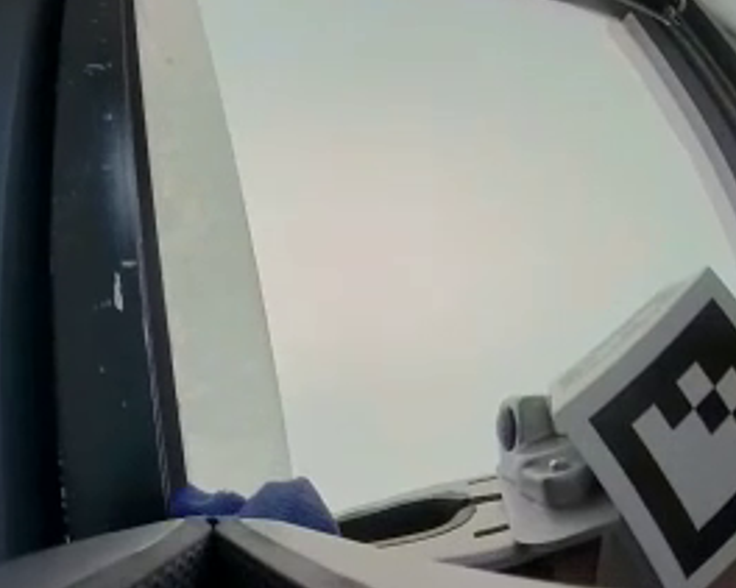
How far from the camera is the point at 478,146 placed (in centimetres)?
39.0

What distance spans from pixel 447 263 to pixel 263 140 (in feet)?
0.535

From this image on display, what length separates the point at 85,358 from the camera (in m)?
0.114

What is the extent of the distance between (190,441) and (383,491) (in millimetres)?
122

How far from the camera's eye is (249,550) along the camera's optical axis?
8.3cm

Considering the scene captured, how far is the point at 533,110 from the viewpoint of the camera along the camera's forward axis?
0.450m

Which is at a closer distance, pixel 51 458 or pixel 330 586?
pixel 330 586

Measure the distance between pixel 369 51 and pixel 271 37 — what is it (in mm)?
93

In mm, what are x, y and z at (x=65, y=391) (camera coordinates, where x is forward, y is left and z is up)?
(107, 94, -32)

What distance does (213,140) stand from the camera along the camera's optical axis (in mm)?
277

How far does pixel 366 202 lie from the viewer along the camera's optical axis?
1.035ft

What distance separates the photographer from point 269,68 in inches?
12.87

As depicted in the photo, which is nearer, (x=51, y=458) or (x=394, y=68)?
(x=51, y=458)

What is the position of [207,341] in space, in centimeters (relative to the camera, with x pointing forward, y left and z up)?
(22.8, 9.0, -2.7)

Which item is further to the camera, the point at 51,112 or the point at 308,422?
the point at 308,422

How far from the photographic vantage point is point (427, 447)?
0.900 ft

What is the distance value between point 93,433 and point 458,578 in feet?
0.357

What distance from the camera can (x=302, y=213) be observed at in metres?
0.289

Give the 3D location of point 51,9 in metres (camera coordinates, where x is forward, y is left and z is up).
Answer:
(0.150, 0.147, 0.153)

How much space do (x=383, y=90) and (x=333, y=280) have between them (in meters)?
0.195

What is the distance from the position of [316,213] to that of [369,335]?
9.2cm

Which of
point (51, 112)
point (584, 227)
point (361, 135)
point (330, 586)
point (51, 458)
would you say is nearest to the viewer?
point (330, 586)

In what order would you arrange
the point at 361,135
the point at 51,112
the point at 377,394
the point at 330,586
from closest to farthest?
the point at 330,586
the point at 51,112
the point at 377,394
the point at 361,135
